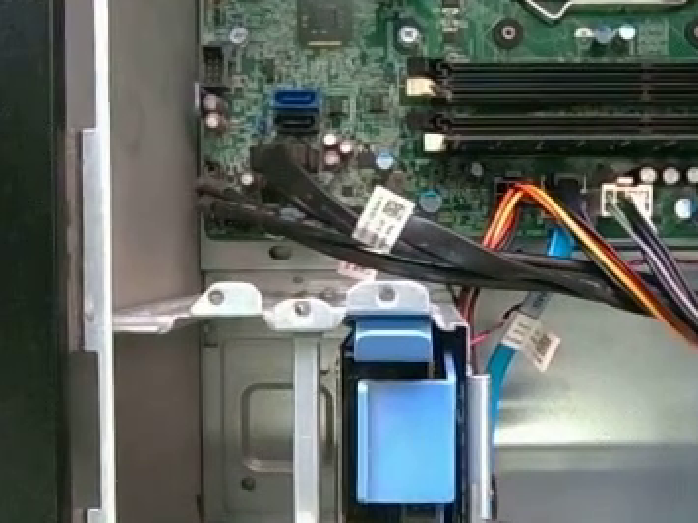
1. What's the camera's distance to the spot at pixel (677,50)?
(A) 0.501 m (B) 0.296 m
(B) 0.296 m
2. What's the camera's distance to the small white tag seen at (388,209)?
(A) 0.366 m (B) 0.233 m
(B) 0.233 m
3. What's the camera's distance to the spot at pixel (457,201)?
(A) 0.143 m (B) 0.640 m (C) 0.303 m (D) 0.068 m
(C) 0.303 m
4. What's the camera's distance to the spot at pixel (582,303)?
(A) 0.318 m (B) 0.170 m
(A) 0.318 m
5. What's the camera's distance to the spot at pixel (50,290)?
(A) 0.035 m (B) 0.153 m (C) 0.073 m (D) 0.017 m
(B) 0.153 m
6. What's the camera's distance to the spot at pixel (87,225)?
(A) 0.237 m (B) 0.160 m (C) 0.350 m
(B) 0.160 m
